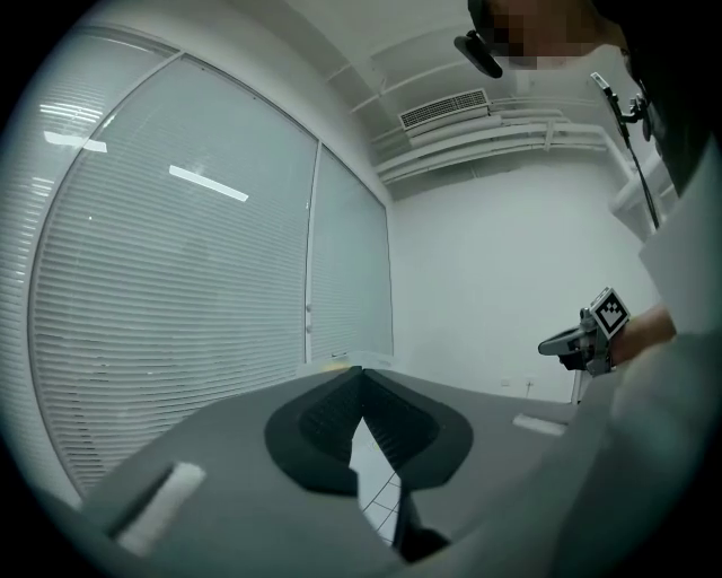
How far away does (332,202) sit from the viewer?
1.131m

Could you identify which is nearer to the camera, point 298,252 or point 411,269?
point 298,252

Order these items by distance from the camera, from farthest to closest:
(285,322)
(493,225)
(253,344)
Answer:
(493,225) > (285,322) > (253,344)

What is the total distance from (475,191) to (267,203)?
7.501ft

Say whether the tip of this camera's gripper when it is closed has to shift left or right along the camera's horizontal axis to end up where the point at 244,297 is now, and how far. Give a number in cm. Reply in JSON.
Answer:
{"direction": "left", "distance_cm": 47.8}

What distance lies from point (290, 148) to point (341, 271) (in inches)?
33.99

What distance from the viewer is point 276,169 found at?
0.759 m

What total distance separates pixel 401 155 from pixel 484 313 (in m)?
2.144

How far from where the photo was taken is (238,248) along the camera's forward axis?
597 mm

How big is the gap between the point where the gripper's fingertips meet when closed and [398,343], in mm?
1798

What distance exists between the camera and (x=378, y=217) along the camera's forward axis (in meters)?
1.780

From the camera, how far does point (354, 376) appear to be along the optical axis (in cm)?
9.6

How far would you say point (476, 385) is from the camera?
1.398 m

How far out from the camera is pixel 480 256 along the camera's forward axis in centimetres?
161.3

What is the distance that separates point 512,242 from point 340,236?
5.970 feet

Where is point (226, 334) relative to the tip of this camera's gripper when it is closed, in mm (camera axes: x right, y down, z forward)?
(-511, 126, 414)

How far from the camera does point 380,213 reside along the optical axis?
184.0 centimetres

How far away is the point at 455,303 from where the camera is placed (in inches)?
65.15

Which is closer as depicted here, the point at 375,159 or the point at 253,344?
the point at 253,344

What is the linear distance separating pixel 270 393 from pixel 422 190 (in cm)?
260.1

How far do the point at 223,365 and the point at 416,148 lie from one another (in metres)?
2.462

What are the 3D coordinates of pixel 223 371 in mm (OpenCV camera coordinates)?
(-508, 316, 489)

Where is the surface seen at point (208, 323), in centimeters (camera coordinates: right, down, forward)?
(-54.0, 13.0, 47.3)

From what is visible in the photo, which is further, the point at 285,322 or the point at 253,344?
the point at 285,322

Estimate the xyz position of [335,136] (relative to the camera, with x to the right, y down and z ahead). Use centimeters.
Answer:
(-23.0, -134.4, 121.5)

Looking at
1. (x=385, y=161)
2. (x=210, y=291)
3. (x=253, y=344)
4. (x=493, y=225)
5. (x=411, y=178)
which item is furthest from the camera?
(x=411, y=178)

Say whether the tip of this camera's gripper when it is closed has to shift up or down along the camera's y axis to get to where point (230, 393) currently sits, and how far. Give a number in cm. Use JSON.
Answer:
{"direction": "down", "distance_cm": 35.3}
